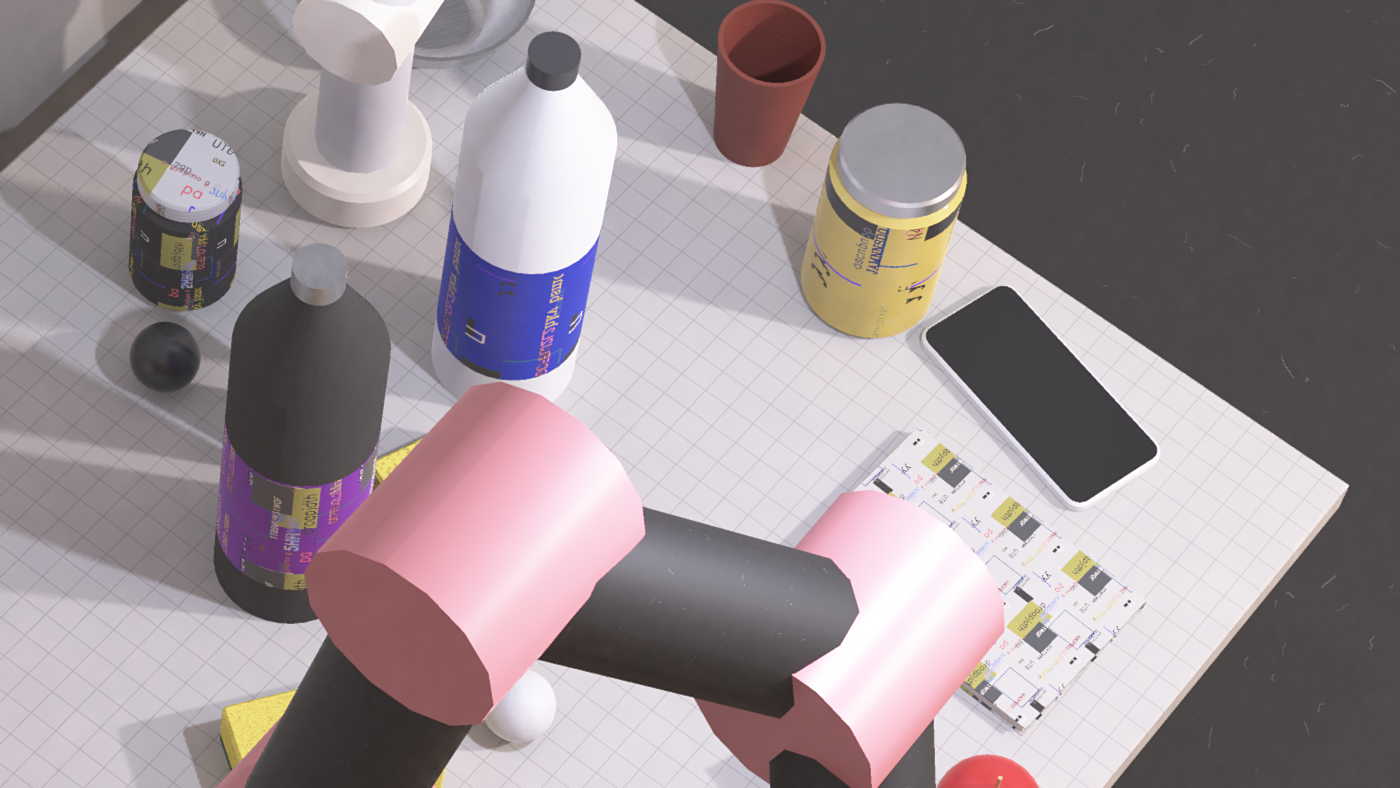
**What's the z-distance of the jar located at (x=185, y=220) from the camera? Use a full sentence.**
From the look of it, the jar located at (x=185, y=220) is 2.86 m from the camera.

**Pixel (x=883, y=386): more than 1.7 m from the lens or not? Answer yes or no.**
yes

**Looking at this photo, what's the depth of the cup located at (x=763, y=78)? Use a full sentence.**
The distance between the lens and the cup located at (x=763, y=78) is 3.06 m.

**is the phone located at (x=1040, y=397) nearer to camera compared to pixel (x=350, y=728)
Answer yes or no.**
no

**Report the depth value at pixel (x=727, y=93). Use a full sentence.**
The z-distance from the camera to pixel (x=727, y=93) is 3.00 m.

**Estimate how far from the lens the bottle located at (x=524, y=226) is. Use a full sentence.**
The distance between the camera and the bottle located at (x=524, y=226) comes out to 2.76 m.

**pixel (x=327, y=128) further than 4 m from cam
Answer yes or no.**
no

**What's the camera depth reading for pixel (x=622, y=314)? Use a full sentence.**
The image puts pixel (x=622, y=314) at a depth of 2.98 m.

